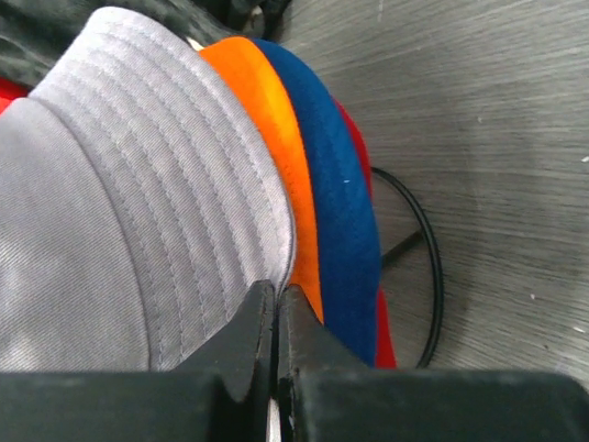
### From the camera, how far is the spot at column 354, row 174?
6.0in

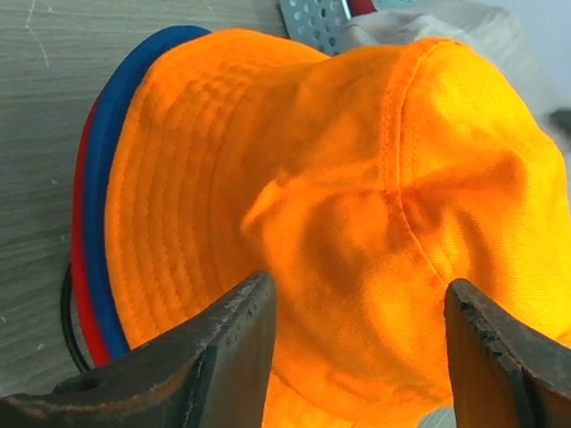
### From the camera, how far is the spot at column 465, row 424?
4.3in

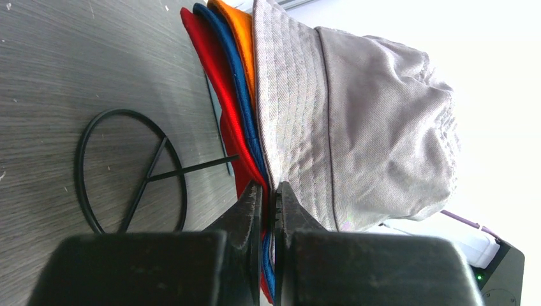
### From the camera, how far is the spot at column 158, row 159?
11.6in

